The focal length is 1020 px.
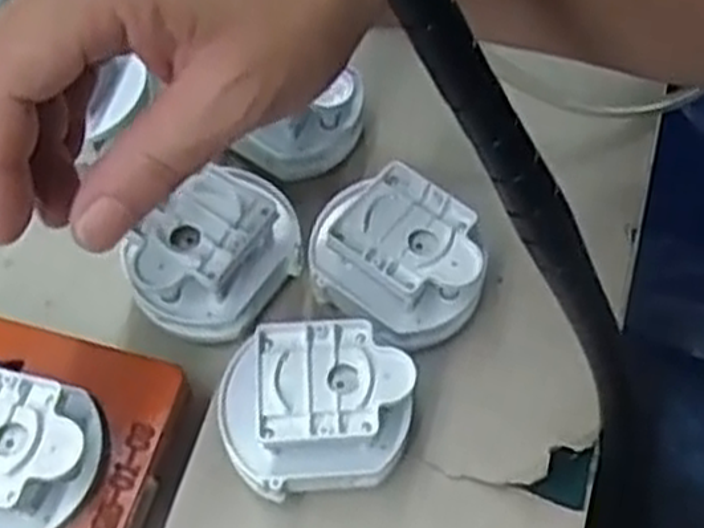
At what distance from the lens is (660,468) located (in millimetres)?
532

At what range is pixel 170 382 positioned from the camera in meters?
0.39

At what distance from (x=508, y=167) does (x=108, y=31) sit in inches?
4.41

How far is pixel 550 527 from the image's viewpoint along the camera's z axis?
0.38 metres

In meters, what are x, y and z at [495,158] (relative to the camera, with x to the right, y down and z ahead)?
(0.038, -0.028, 0.270)

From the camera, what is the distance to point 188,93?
0.28 m

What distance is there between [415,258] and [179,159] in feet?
0.40

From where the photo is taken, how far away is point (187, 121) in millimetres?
284

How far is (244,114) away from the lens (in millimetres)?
285

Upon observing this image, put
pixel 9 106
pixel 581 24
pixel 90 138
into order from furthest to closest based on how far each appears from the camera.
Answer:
pixel 90 138 > pixel 581 24 > pixel 9 106

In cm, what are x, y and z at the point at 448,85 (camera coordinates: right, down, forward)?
(2.4, -4.3, 24.6)

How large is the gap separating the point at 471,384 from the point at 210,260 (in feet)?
0.38

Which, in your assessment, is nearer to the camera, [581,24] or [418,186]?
[581,24]

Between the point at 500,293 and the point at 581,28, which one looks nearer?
the point at 581,28

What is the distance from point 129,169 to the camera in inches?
11.29

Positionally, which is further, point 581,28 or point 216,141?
point 581,28

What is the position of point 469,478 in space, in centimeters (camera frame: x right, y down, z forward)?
(4.5, 8.2, 39.1)

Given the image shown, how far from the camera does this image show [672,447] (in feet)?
1.78

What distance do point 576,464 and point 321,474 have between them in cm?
9.5

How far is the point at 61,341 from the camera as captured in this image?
391 millimetres

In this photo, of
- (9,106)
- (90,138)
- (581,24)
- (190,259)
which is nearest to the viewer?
(9,106)

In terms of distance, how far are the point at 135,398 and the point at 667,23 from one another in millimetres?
236
